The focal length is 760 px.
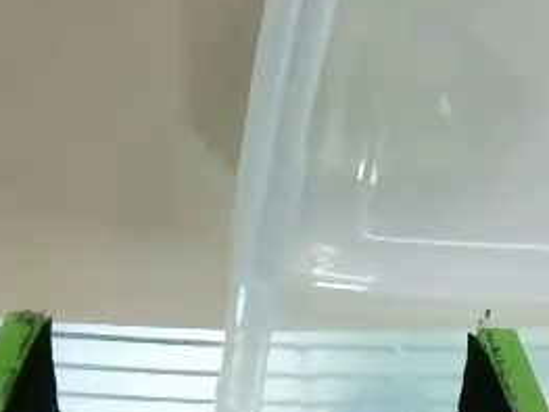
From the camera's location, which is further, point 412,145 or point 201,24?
point 412,145

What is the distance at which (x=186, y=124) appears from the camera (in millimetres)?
218

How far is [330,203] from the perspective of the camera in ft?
0.781

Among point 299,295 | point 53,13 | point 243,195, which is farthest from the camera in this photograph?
point 299,295

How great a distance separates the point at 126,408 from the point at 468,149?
0.376 m

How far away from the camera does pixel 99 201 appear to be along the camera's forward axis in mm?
232

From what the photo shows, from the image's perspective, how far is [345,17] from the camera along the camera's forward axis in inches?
7.90

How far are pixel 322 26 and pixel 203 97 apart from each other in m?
0.041

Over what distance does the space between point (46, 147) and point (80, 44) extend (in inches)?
1.42

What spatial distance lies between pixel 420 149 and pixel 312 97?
4.1cm

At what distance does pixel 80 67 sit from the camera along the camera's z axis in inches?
8.02

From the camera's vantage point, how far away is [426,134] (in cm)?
22.6

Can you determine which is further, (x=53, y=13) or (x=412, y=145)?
(x=412, y=145)

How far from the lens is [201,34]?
0.201 metres

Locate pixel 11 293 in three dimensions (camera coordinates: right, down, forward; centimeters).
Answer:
(-9.1, 3.2, 25.3)

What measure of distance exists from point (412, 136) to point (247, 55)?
0.057 m

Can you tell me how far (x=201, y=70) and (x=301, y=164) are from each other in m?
0.042

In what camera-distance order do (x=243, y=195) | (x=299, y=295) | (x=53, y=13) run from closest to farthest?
(x=53, y=13)
(x=243, y=195)
(x=299, y=295)

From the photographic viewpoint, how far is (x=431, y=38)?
8.11 inches

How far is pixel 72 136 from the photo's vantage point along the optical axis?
0.217 metres

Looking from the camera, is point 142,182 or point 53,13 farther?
point 142,182

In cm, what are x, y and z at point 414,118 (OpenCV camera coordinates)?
(4.2, -2.6, 22.1)

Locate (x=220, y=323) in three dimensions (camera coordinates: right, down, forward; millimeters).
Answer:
(-19, 42, 269)
